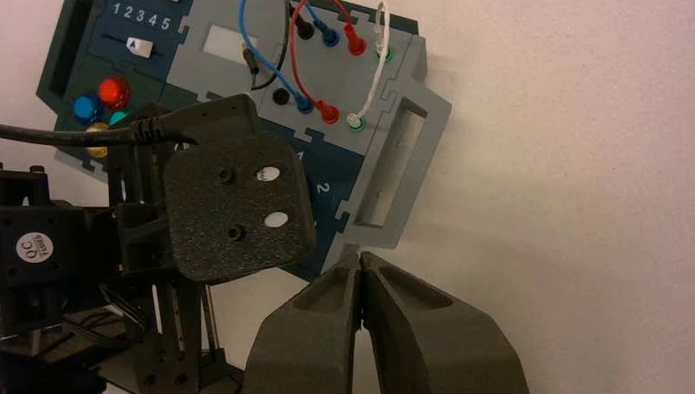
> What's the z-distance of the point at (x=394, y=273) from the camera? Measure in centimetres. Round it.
It's about 11 cm away.
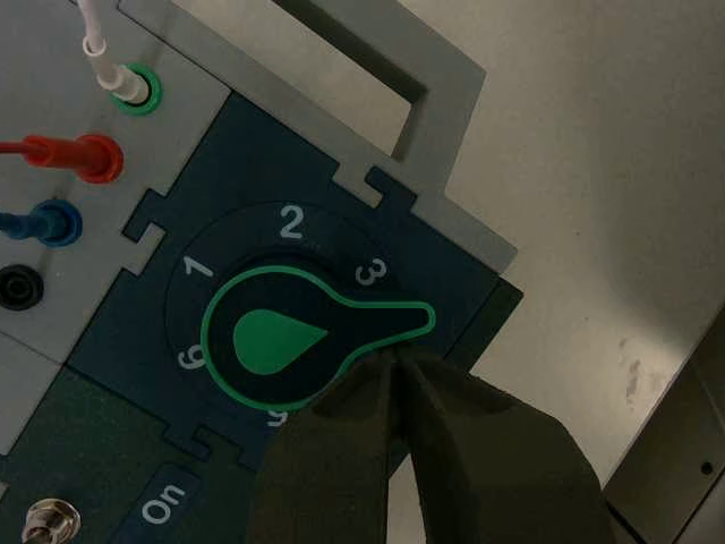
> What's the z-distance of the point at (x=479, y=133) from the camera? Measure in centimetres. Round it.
It's about 23 cm away.
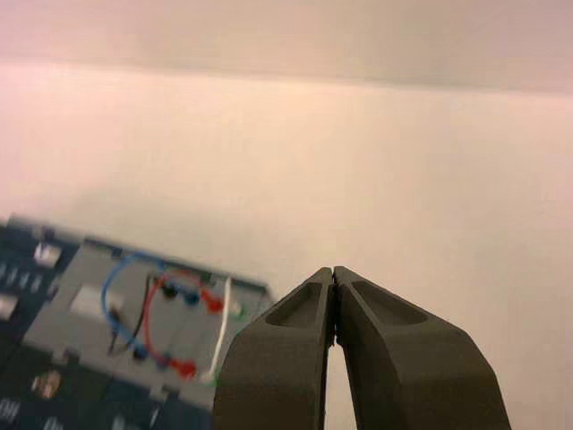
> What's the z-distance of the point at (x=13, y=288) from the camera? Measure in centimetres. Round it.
It's about 38 cm away.
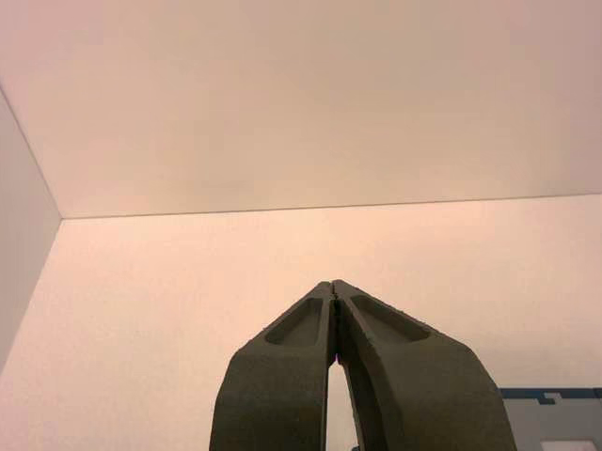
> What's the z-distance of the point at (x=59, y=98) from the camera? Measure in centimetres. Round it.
It's about 49 cm away.
